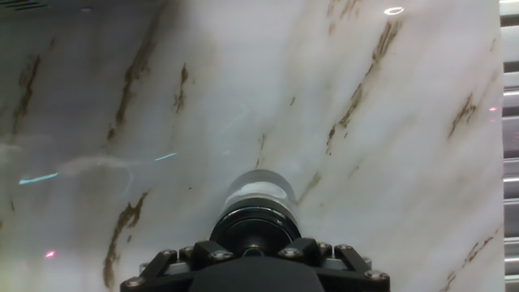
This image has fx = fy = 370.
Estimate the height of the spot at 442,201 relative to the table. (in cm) roughly 0.0cm
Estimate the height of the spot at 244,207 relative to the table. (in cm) roughly 10.0cm
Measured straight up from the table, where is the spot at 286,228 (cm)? roughly 10.9cm
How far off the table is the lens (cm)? roughly 33.6cm
